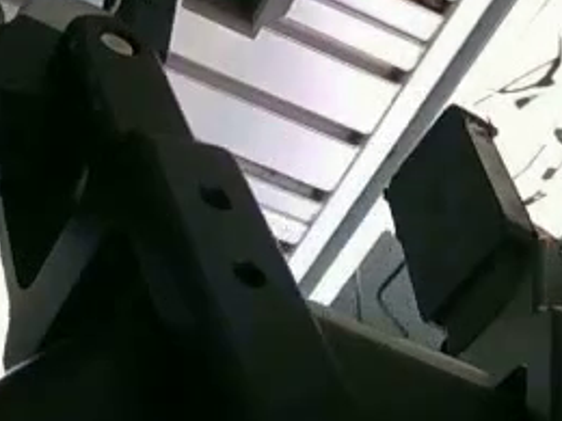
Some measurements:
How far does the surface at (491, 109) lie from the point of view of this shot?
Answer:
1.366 m
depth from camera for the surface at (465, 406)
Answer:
0.091 m
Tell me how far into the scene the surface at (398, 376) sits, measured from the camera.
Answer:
0.091 m
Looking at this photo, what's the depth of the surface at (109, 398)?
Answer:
0.073 m
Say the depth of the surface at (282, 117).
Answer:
0.413 m
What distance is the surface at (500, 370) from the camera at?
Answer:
0.105 m
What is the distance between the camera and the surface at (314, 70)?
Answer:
0.396 m
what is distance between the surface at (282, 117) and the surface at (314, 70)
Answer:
0.031 m
